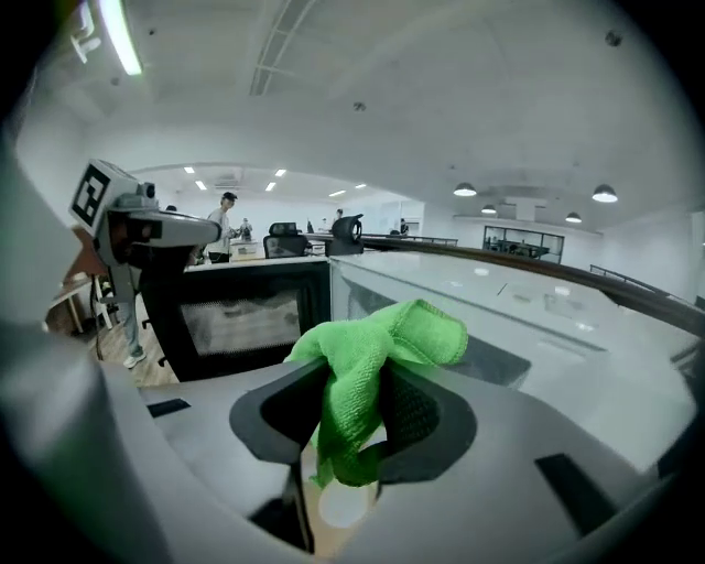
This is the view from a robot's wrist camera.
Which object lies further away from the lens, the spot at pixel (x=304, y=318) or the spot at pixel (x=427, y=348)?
The spot at pixel (x=304, y=318)
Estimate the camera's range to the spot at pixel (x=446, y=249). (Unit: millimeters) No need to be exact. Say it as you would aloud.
Seven hundred twenty-five millimetres
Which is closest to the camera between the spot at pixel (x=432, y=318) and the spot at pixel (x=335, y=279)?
The spot at pixel (x=432, y=318)
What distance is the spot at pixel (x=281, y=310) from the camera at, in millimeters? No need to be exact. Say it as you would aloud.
Three hundred one millimetres
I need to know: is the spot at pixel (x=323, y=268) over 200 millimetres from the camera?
Yes
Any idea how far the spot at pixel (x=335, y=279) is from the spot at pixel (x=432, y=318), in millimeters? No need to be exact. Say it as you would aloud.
Two hundred twenty millimetres
